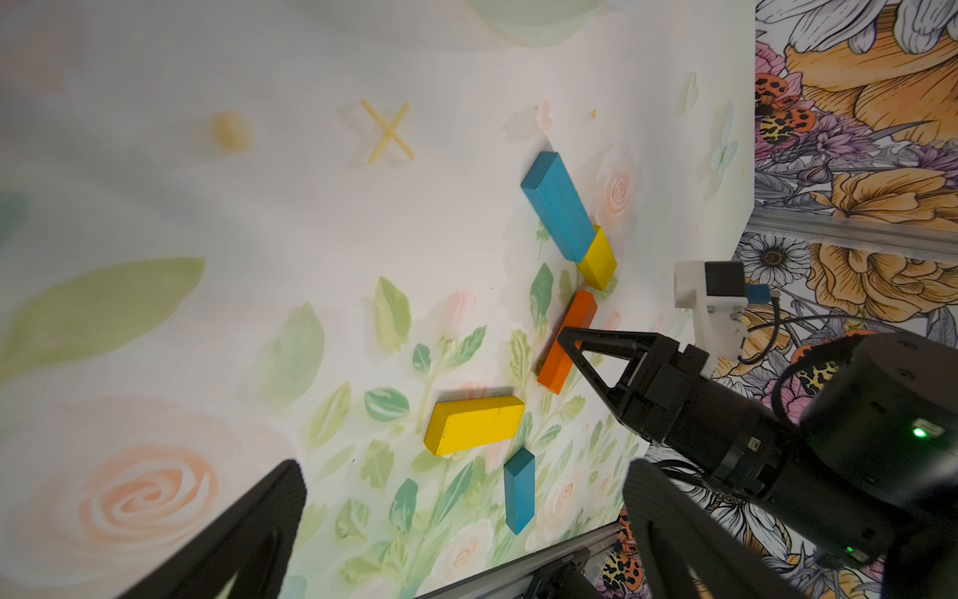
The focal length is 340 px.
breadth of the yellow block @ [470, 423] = 35 millimetres
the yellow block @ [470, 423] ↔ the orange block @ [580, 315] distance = 136 millimetres
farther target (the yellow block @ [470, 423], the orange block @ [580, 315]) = the orange block
